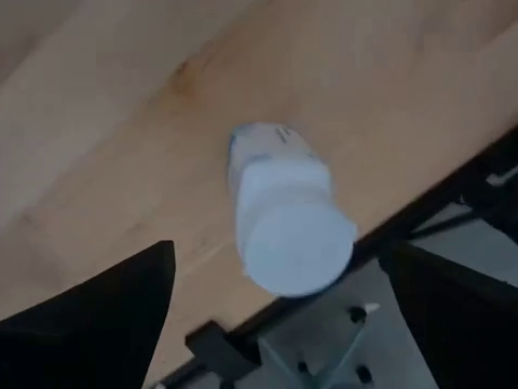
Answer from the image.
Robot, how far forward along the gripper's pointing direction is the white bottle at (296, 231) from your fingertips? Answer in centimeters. 1.2 cm along the approach axis.
